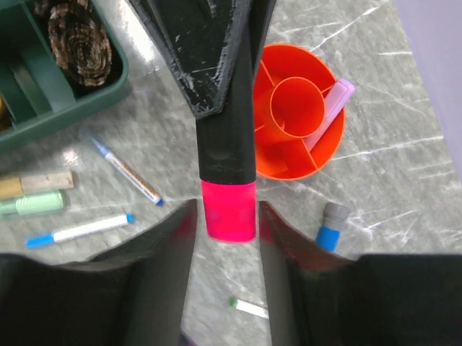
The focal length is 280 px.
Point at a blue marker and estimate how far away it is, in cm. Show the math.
Pixel: (85, 135)
Edges: (80, 130), (163, 203)
Apparent size = √((163 - 80)² + (203 - 130)²) = 111 px
Physical size ≈ 13.7 cm
Depth = focal length · physical size / apparent size = 280 · 13.7 / 111 = 34.6 cm
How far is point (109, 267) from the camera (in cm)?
6.2
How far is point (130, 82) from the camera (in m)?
0.363
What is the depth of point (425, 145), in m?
0.466
